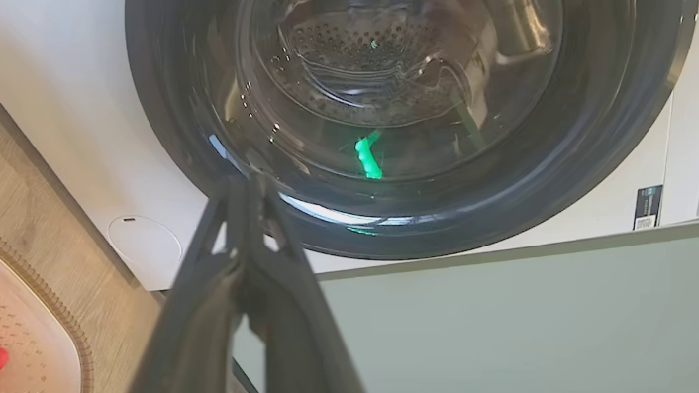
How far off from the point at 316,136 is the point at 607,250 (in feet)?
1.288

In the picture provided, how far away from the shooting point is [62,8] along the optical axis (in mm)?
413

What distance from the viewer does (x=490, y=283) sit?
0.718 meters

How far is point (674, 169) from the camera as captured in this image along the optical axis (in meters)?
0.567

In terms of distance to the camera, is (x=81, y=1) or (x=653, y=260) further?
(x=653, y=260)

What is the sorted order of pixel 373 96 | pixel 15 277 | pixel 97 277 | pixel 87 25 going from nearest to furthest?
pixel 15 277 < pixel 87 25 < pixel 373 96 < pixel 97 277

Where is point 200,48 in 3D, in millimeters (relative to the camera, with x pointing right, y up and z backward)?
(-136, 136, -422)

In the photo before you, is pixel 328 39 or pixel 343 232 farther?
pixel 343 232

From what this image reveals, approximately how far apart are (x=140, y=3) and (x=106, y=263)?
0.454 meters

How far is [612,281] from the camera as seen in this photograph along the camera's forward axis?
0.711 m

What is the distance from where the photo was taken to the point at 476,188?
21.40 inches

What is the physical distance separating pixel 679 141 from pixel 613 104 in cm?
12.0

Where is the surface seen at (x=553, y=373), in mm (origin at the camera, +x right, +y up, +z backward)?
(321, -280, -888)

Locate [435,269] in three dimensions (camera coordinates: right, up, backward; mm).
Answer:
(109, -94, -696)

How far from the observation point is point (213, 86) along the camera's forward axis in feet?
1.480

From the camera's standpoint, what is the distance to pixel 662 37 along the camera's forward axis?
42.0 centimetres

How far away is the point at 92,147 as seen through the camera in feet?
1.763

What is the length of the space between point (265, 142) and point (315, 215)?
104 millimetres

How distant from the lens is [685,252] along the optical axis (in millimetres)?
670

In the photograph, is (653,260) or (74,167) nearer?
(74,167)

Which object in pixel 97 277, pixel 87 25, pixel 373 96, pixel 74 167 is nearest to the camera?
pixel 87 25

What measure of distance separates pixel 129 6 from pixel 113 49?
0.079m

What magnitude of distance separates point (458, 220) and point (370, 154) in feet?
0.383
